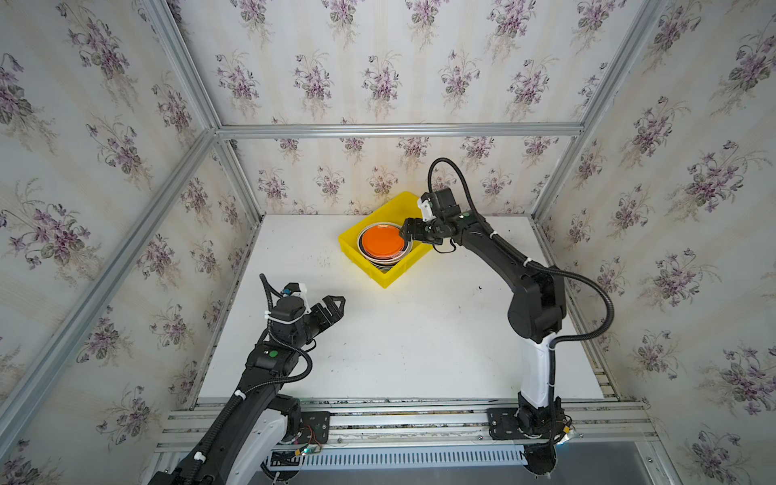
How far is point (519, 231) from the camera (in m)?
1.216
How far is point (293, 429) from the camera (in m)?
0.656
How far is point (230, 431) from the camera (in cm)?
45.3
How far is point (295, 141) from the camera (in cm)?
106.7
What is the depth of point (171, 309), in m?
0.789
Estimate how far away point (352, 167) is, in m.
1.134
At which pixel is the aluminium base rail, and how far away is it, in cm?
(371, 433), 73.8 cm
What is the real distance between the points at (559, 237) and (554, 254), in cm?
6.9
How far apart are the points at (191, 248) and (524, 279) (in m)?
0.902
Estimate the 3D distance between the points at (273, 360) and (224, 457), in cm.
16.4
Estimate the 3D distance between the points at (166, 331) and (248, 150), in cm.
68.1
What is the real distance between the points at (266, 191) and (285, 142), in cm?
23.7
